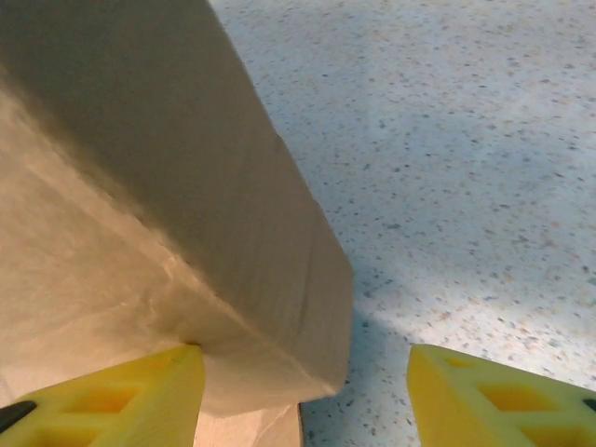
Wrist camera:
> Check if the spot at pixel [346, 386] is closer to camera than the spot at pixel [129, 266].
no
> From the camera's point of view, is the spot at pixel [477, 33] or the spot at pixel [79, 304] farther away? Tell me briefly.
The spot at pixel [477, 33], I'd say.
> Along the viewing direction, how far away is the spot at pixel [386, 290]? I need it in mm. Tell me briefly.
About 211 millimeters.
